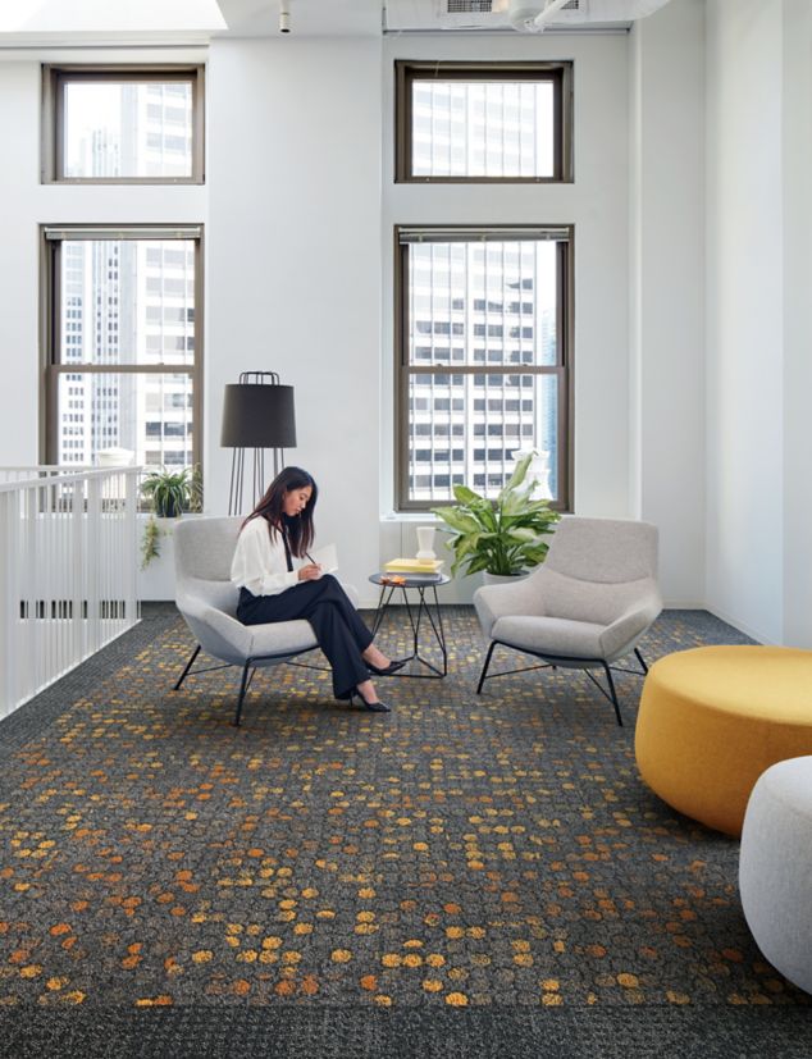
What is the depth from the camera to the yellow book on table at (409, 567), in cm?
515.6
